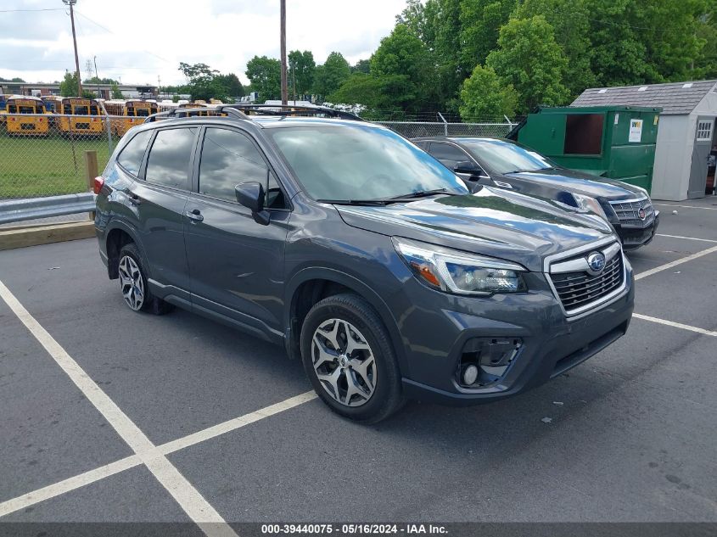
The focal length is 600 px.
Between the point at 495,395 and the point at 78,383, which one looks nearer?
the point at 495,395

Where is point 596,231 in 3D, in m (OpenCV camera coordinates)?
(1.50, -0.23, 3.77)

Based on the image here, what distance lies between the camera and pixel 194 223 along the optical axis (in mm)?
4469

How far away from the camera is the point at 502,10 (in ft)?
146

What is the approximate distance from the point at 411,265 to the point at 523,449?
1.22 m

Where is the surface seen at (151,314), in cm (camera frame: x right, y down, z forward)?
(-195, 43, 565)

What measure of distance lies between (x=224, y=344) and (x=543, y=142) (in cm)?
948

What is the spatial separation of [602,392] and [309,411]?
77.4 inches

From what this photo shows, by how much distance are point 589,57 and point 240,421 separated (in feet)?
135

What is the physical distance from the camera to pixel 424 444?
133 inches

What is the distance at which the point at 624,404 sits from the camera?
3.86 metres

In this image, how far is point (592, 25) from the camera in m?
39.8

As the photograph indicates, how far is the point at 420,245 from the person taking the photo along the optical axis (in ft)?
10.4

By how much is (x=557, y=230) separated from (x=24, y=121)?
33419mm

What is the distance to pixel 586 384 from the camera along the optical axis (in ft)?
13.6

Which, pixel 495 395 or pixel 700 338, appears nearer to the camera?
pixel 495 395

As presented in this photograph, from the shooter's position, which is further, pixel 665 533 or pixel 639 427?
pixel 639 427

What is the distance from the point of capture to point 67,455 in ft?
10.7

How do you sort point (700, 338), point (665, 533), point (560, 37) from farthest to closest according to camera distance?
point (560, 37)
point (700, 338)
point (665, 533)

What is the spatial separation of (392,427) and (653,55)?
4235cm

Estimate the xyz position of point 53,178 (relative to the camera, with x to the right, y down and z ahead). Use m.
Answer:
(-8.97, -2.64, 17.64)

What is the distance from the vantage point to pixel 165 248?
487cm

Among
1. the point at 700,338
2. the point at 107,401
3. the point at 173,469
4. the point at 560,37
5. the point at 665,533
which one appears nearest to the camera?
the point at 665,533
